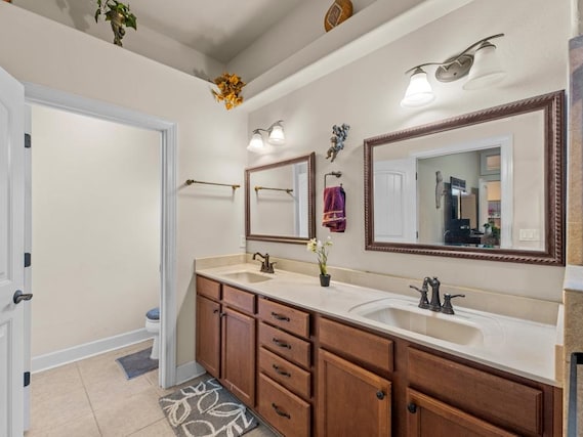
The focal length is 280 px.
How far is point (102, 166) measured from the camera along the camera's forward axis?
2724 millimetres

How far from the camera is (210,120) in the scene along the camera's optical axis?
2.51 m

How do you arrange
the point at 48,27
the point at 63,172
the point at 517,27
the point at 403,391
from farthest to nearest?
the point at 63,172 → the point at 48,27 → the point at 517,27 → the point at 403,391

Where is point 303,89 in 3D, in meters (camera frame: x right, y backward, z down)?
(0.10, -2.29, -1.05)

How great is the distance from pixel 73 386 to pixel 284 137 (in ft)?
8.62

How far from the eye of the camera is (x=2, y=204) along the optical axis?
50.4 inches

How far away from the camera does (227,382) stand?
78.8 inches

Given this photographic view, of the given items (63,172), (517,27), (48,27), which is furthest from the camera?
(63,172)

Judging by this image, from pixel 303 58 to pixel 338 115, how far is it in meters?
0.48

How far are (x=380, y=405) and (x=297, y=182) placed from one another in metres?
1.61

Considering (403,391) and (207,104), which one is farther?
(207,104)

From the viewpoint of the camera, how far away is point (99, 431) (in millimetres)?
1695

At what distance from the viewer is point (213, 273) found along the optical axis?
7.31ft

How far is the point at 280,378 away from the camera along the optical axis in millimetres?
1620

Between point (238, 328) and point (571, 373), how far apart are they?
1642 millimetres

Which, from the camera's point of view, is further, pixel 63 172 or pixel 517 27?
pixel 63 172

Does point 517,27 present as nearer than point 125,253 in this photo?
Yes

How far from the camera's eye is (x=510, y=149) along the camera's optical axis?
136 centimetres

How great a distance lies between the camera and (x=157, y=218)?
3.16 m

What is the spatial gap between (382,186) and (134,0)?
234 centimetres

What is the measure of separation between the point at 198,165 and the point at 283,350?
166 centimetres

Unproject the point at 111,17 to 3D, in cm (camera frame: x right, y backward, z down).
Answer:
(-126, -190, -140)

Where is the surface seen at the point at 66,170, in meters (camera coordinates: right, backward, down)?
(-2.08, -2.49, -0.44)
